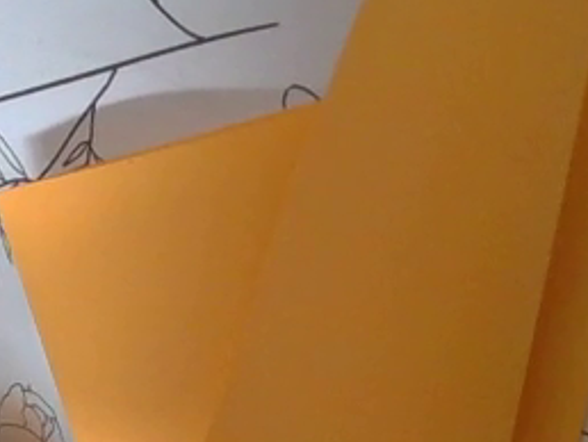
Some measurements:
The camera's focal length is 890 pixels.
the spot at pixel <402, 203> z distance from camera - 7.8 cm.
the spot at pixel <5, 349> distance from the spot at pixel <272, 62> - 6.8 cm.
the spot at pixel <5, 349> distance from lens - 13.3 cm.
